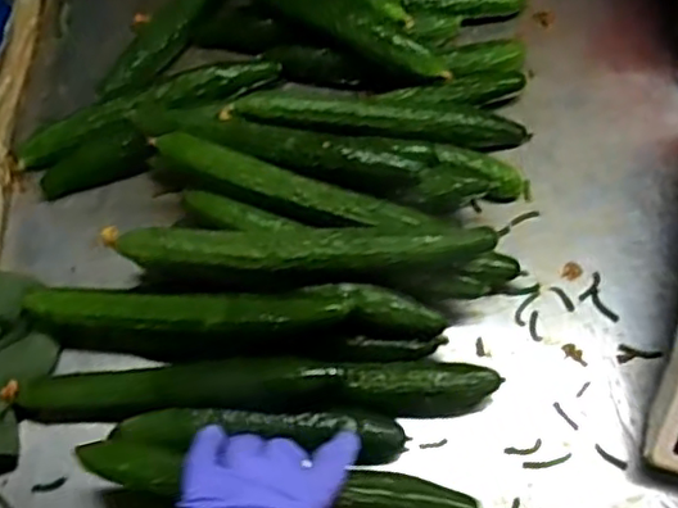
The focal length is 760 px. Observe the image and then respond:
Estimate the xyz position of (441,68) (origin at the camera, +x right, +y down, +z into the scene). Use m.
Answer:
(0.088, -0.158, 0.671)

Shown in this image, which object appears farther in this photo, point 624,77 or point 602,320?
point 624,77

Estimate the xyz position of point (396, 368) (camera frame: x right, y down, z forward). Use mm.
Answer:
(43, 87, 563)

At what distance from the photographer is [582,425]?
0.570 meters

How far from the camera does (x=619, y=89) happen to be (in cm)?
71.6

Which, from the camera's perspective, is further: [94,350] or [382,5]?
[382,5]

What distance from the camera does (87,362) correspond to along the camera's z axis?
59.9 cm

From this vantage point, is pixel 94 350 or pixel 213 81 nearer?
pixel 94 350

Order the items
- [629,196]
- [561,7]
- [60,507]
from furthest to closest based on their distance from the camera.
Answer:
[561,7], [629,196], [60,507]

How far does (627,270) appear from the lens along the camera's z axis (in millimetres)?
637

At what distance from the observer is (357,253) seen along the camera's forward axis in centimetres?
53.8

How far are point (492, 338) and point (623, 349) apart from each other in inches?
4.10

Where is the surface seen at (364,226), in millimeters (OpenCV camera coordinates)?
(19, -20, 572)

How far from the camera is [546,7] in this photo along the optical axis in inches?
29.87

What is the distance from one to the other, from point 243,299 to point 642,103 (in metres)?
0.419

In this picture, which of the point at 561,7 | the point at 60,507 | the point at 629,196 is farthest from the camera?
the point at 561,7

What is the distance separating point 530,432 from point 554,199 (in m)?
0.218

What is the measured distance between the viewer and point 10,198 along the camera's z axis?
0.677 metres

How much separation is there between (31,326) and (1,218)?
124 millimetres

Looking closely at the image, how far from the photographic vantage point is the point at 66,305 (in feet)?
1.889

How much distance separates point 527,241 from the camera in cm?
65.8

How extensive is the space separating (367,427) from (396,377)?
0.042 m
